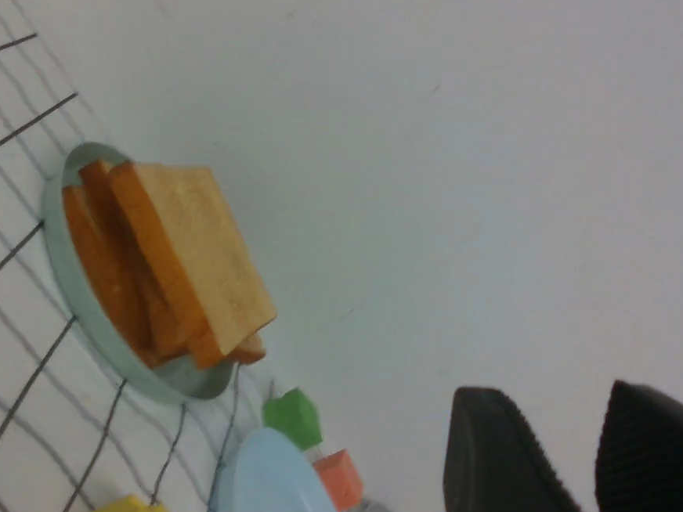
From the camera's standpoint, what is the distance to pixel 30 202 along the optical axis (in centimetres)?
38.4

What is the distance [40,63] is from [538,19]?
1.165 ft

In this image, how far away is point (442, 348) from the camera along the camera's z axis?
2.095 ft

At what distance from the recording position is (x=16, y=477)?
27.9 cm

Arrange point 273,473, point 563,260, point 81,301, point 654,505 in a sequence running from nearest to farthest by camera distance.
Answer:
point 654,505, point 81,301, point 273,473, point 563,260

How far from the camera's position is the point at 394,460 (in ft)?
2.258

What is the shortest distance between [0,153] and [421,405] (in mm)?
433

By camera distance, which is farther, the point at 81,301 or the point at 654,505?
the point at 81,301

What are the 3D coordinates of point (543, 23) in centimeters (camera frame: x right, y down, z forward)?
(14.5, -16.8, 52.7)

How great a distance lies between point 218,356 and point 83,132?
227mm

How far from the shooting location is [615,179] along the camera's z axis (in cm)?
58.1

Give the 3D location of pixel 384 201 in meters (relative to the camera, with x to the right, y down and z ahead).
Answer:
(0.035, -0.044, 0.576)

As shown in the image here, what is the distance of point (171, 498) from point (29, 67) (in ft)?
0.972

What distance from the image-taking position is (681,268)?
61.6cm

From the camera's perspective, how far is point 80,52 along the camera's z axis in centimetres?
51.4

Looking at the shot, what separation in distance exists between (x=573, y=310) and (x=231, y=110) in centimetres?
33.6

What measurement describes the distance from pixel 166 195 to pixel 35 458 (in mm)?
161

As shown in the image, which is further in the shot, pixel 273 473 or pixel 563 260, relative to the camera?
pixel 563 260

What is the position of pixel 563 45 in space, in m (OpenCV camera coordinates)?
(0.161, -0.153, 0.534)

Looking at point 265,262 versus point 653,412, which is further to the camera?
point 265,262

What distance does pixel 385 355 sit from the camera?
639mm

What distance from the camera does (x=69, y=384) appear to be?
0.344 m

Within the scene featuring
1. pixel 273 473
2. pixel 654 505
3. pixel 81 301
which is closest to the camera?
pixel 654 505
